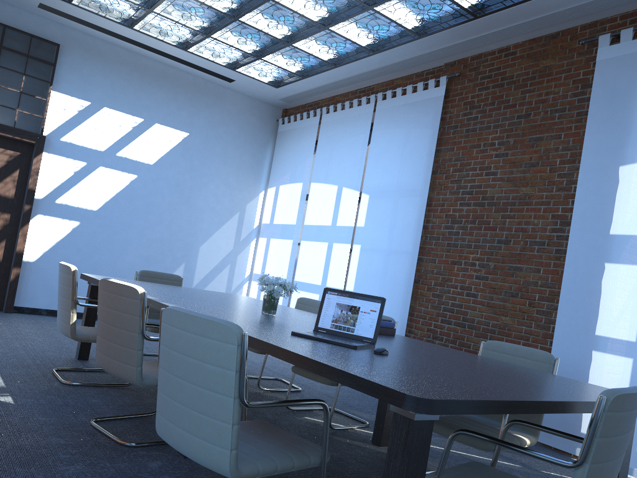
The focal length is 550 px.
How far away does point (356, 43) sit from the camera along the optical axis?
261 inches

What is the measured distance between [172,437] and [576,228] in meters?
4.15

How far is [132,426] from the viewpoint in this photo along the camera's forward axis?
11.6 feet

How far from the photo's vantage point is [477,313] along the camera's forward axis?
5.78 meters

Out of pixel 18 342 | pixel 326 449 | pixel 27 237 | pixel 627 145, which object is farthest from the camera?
pixel 27 237

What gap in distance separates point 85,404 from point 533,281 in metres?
4.07

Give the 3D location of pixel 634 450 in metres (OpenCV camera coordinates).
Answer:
(2.47, 1.48, 4.32)

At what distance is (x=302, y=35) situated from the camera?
6681 mm

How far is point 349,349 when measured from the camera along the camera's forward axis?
108 inches

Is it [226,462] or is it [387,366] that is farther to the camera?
[387,366]

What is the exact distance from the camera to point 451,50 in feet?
20.8

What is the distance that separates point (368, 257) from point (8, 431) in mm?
4837

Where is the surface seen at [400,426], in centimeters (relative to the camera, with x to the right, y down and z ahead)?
(28, 56, 188)

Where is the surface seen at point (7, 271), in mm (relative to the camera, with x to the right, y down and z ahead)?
(-4197, 135, 7445)

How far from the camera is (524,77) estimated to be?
18.9 ft

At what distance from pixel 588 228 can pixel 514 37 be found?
7.51ft

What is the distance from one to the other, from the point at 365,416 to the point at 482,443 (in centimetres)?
194

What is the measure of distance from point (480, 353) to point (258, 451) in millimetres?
2144

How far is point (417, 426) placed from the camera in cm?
184

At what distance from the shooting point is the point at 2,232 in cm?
738

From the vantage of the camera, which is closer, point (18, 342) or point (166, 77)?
point (18, 342)

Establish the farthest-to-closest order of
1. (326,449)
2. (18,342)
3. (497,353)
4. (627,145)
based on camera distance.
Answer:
(18,342) > (627,145) > (497,353) > (326,449)

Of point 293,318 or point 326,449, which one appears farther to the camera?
point 293,318
